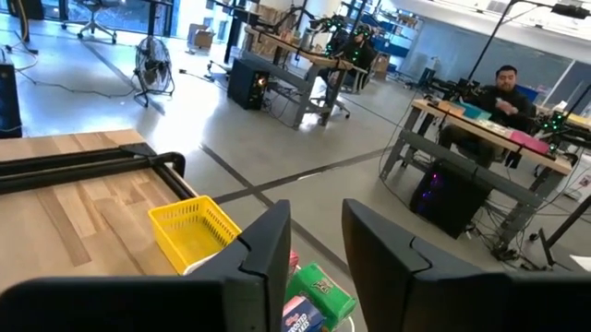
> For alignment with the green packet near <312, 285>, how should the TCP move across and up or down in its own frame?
1.1 cm right / 20.8 cm down
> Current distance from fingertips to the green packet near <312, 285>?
approx. 28.2 cm
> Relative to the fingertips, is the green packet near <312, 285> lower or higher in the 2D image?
lower
